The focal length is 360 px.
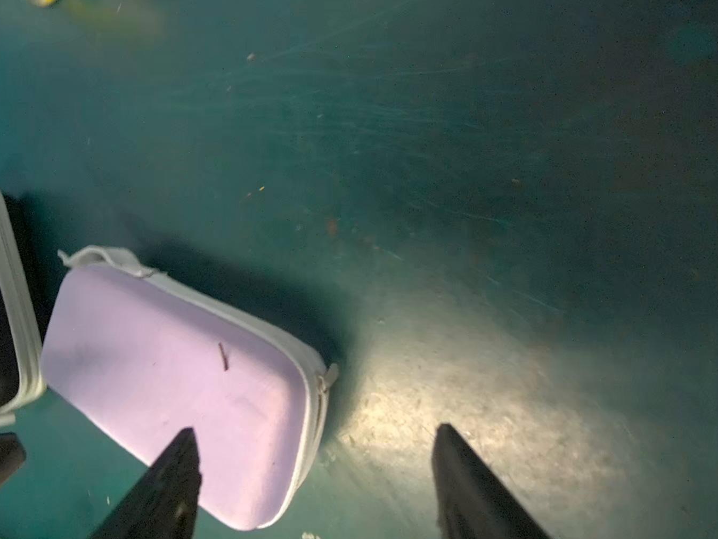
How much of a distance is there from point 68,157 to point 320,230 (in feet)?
0.74

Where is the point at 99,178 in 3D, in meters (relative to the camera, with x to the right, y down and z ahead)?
(-0.192, -0.063, 0.237)

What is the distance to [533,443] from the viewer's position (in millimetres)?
161

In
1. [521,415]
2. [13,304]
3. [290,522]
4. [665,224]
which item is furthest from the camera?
[13,304]

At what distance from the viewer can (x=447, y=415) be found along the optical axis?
0.17m

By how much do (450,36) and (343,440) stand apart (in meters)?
0.18

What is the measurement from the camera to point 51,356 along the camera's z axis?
196 millimetres

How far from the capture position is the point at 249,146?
0.627 feet

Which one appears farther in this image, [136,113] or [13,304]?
[13,304]

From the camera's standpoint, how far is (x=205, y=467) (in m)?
0.16

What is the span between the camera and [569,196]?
5.77 inches

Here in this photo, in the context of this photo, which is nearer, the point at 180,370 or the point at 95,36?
the point at 180,370

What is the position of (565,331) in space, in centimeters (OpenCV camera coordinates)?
(7.8, 2.2, 15.2)

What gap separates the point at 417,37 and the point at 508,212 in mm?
80

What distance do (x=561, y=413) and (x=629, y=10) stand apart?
5.44 inches

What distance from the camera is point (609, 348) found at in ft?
0.49

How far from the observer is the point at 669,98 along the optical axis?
0.13 metres
